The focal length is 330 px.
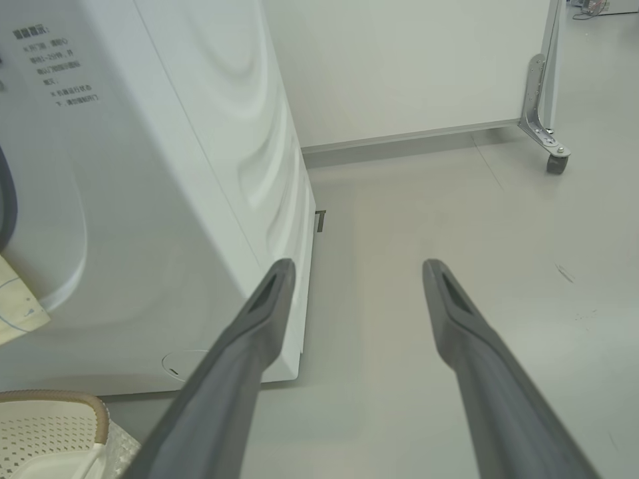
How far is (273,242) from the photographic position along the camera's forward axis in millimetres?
413

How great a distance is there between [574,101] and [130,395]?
4.447ft

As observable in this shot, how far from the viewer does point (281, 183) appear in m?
0.48

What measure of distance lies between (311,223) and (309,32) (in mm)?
386

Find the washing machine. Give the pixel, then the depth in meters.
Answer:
(140, 200), 0.237 meters

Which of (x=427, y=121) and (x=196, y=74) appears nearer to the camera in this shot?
(x=196, y=74)

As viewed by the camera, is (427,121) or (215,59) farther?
(427,121)

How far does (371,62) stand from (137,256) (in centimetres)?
65.4

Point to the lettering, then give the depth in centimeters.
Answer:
[56, 67], 18.6 centimeters

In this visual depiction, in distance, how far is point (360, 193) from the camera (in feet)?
2.57

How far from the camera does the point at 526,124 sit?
2.590 ft

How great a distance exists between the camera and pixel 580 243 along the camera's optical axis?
1.750 feet

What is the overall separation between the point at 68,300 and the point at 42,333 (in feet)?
0.26

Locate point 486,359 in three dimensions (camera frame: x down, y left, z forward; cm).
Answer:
(2.7, -3.7, 6.9)

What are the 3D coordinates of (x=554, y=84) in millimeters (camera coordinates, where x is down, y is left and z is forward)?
(-368, -555, 753)

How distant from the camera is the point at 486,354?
7.0 cm

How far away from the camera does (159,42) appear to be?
22.7 centimetres

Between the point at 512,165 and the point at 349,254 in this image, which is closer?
the point at 349,254

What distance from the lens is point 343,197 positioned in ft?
2.57
